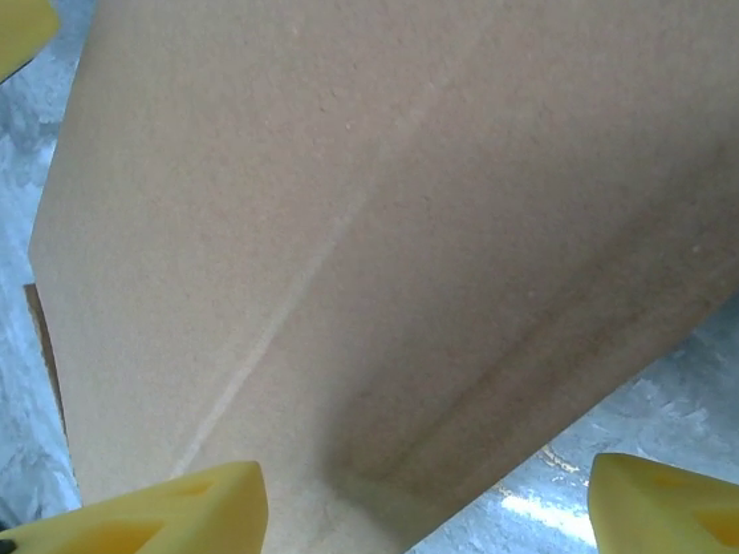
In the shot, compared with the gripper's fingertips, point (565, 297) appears higher.
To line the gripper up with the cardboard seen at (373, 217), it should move 1.0cm to the left and 4.2cm up.
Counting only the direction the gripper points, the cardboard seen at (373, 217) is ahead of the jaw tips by 2.3cm.
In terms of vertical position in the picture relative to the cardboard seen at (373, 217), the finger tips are further down.
